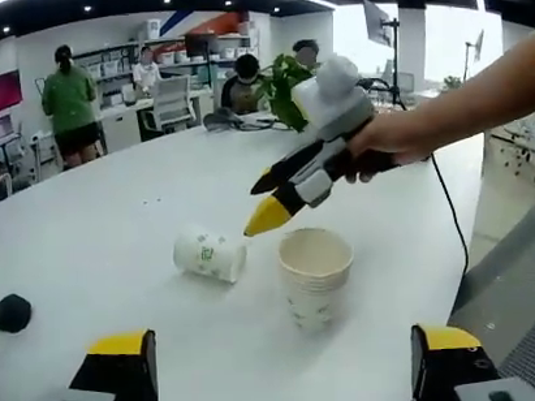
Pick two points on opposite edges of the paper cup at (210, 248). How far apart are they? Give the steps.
Real size: about 6.1 cm
Endpoints: (203, 275), (215, 232)
Size in pixels = sqrt((215 - 203)^2 + (275 - 232)^2) = 45 px
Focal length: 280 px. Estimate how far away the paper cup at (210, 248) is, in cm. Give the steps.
Distance = focal length * real size / size in pixels = 280 * 6.1 / 45 = 38.0 cm
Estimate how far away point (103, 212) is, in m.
0.549
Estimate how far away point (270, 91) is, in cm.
87.1
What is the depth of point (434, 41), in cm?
421.0
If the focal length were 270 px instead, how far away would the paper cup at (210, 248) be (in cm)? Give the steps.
Distance = focal length * real size / size in pixels = 270 * 6.1 / 45 = 36.6 cm
